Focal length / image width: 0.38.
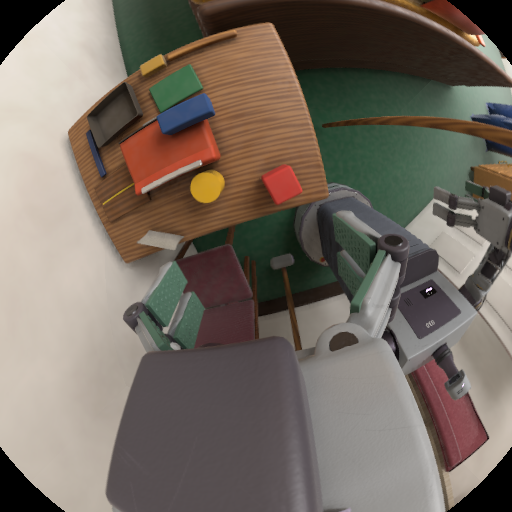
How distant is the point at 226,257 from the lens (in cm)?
103.3

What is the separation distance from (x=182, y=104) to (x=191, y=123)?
2.22 inches

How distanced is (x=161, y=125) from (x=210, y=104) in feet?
0.405

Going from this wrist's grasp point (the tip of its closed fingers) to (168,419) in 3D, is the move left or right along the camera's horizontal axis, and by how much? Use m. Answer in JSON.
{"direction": "left", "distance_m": 0.016}

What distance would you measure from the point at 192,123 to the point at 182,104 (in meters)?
0.059

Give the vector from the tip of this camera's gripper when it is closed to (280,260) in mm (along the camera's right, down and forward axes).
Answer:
(183, 26, 1320)

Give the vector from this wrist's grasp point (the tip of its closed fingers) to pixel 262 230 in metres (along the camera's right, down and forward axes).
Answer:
(0.047, -0.205, 1.340)

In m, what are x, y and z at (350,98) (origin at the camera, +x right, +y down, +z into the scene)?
(0.683, -1.138, 0.940)

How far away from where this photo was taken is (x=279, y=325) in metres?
1.581

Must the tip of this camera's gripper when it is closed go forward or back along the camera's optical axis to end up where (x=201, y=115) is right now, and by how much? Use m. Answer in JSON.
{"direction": "forward", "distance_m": 0.202}

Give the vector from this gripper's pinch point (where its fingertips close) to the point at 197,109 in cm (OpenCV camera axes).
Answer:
(-13.3, -33.4, 19.2)

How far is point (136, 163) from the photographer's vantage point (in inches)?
16.70

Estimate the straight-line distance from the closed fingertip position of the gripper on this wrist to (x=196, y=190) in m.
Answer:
0.432

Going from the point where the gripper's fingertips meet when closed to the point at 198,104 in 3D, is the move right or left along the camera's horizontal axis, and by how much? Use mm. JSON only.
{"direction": "left", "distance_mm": 131}

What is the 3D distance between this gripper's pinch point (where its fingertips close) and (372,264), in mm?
82

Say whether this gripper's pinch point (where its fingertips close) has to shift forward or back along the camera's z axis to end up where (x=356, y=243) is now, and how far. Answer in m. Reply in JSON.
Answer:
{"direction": "back", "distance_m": 0.046}

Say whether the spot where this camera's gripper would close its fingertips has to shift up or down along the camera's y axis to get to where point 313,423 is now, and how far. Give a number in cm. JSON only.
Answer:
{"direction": "down", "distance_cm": 2.6}

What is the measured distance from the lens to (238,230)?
147.0 cm

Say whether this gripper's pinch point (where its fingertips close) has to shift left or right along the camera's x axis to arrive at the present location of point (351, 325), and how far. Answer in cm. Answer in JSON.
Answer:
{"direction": "right", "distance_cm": 2.4}

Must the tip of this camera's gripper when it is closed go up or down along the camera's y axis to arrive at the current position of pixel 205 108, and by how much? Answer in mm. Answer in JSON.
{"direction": "up", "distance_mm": 334}
